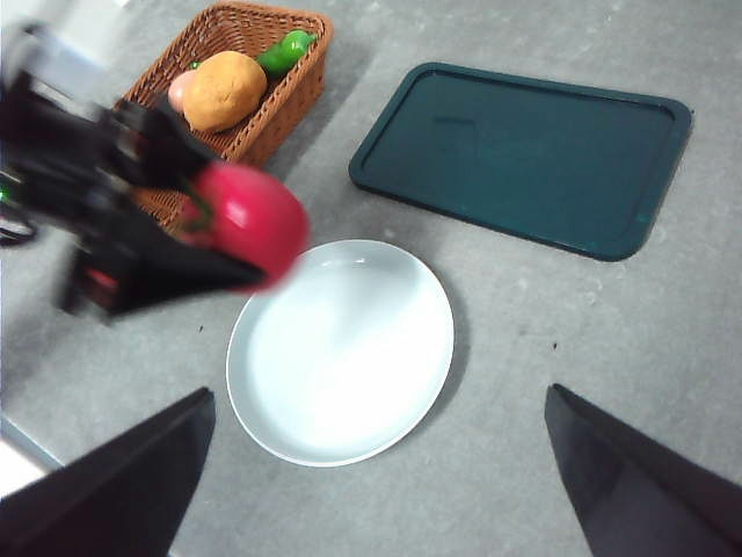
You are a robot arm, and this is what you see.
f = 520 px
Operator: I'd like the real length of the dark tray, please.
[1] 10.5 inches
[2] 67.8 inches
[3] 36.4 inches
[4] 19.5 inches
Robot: 1
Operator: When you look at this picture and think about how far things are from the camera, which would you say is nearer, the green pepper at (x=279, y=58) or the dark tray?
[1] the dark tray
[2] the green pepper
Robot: 1
